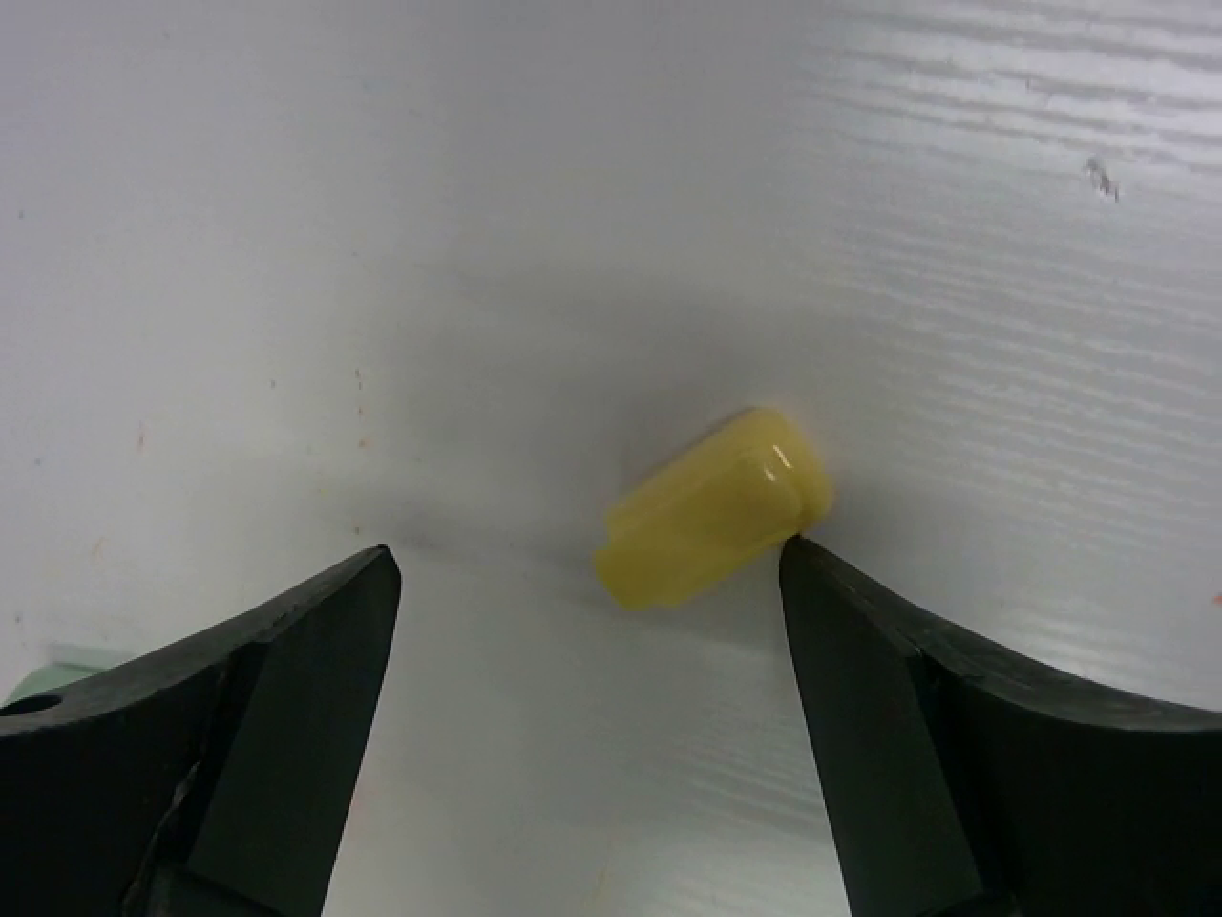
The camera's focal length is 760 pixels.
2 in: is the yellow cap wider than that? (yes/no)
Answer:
no
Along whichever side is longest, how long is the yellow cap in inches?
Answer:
1.9
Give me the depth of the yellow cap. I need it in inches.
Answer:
5.5
